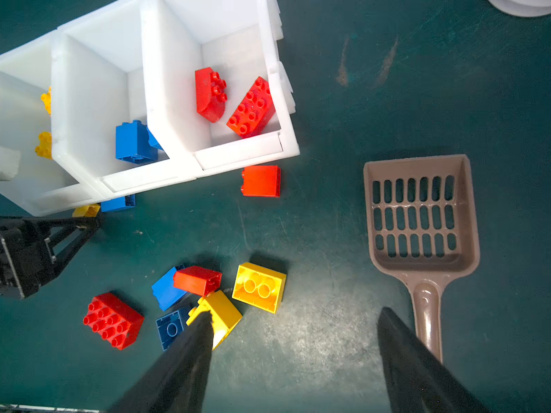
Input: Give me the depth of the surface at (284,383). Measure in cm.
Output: 25.4
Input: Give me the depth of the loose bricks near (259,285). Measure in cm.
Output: 24.3
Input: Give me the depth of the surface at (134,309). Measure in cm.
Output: 31.2
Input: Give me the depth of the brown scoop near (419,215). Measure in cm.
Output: 22.0
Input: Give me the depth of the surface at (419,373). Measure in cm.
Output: 6.6
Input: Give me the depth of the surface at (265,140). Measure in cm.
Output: 22.6
